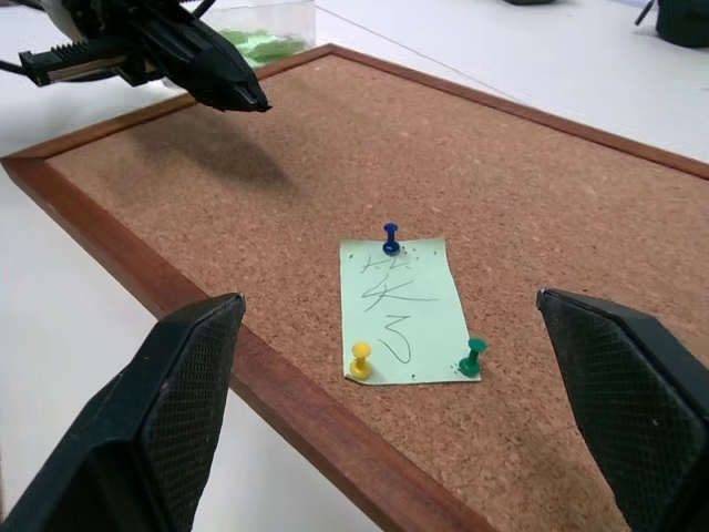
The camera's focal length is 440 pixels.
range delta the spot at (110, 33) minus the spot at (653, 392) = 6.2 in
the spot at (370, 24) behind the blue pushpin at pixel (390, 236) (depth) = 11.4 in
the spot at (540, 391) camera depth = 6.2 in
farther from camera (the spot at (502, 316) vs the spot at (293, 124)) = the spot at (293, 124)
